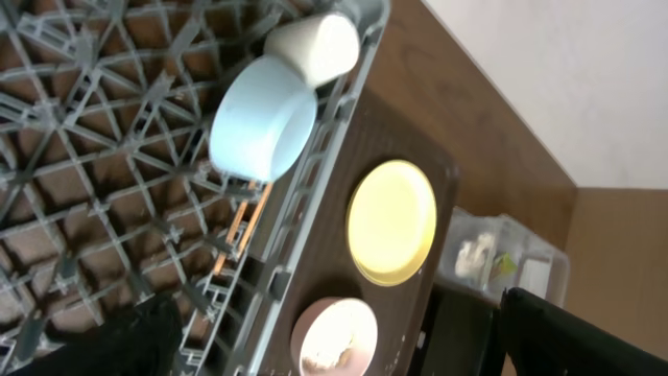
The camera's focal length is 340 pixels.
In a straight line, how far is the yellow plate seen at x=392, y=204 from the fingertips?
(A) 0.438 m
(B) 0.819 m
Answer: (A)
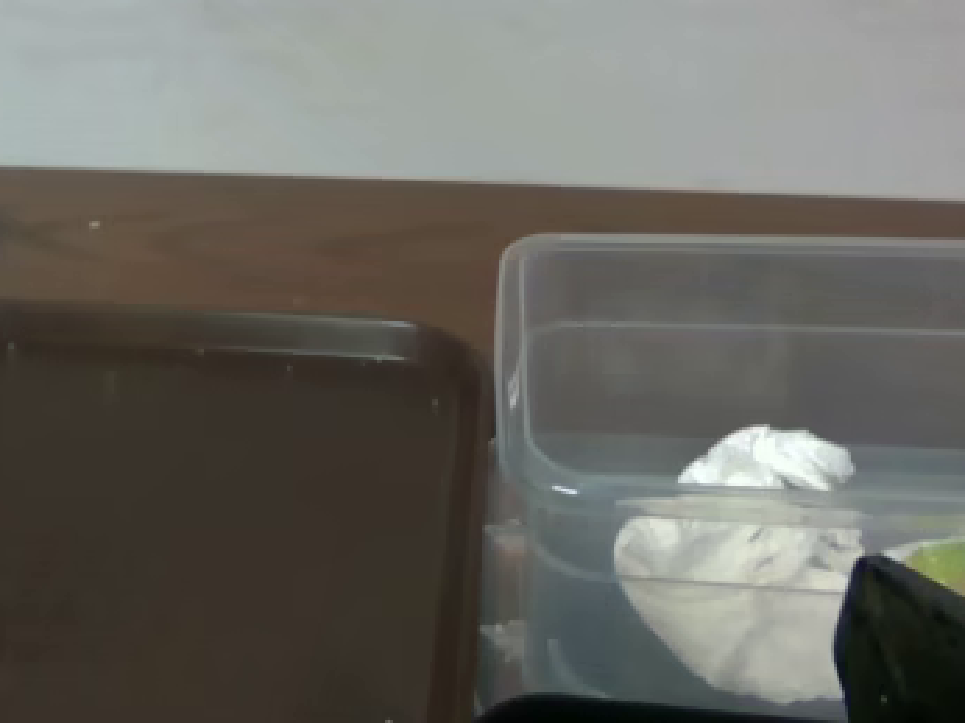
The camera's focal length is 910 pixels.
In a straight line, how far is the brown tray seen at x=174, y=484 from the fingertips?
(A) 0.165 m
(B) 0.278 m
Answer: (B)
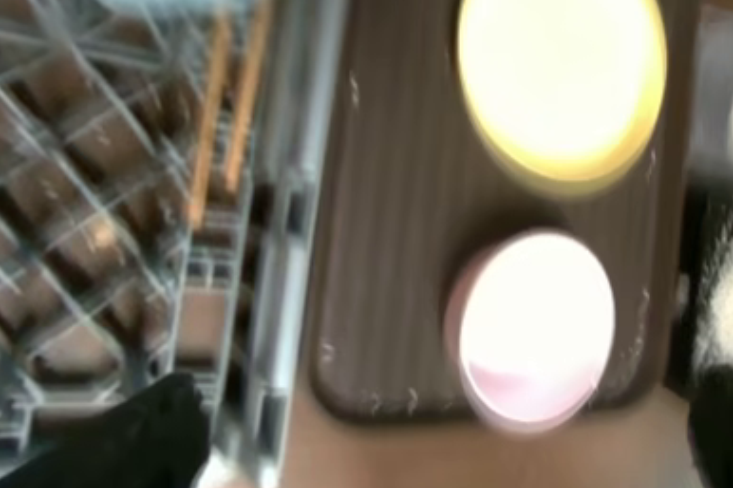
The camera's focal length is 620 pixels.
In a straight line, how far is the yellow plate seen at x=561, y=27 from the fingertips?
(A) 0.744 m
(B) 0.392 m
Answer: (B)
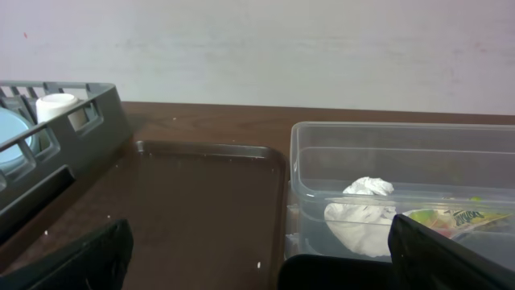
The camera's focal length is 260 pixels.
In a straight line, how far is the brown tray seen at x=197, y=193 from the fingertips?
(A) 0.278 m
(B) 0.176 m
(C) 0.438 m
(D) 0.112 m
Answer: (A)
